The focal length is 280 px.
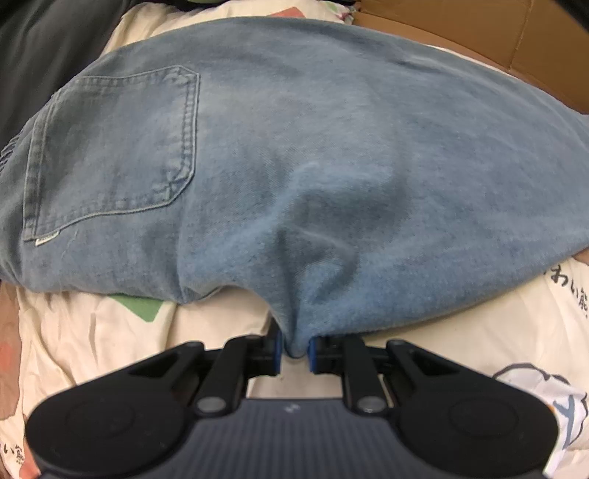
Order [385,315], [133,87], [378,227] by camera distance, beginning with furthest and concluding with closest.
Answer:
[133,87] → [378,227] → [385,315]

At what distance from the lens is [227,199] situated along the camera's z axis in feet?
0.51

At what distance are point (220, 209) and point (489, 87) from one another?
0.32m

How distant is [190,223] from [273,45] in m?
0.18

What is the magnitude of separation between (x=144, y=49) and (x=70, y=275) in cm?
21.7

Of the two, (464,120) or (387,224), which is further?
(464,120)

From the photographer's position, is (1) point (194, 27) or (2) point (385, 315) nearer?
(2) point (385, 315)

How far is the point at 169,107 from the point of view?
180 mm

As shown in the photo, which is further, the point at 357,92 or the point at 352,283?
the point at 357,92

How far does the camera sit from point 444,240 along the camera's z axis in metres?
0.14

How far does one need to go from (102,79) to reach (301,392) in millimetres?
296

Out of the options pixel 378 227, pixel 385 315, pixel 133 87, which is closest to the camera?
pixel 385 315

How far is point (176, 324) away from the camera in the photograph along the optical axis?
0.15 meters

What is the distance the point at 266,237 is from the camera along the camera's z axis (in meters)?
0.13

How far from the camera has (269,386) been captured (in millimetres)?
140

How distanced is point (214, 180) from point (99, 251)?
0.09 meters

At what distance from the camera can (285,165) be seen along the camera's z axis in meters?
0.16

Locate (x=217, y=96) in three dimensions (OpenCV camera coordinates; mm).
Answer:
(-54, -119, 182)

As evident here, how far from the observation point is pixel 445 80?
0.20 metres

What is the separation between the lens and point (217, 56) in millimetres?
190

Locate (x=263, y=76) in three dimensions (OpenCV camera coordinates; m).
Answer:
(-0.020, -0.142, 0.190)

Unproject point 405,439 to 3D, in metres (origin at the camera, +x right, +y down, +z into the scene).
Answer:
(0.025, 0.041, 0.042)

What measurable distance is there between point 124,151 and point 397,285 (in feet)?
0.68
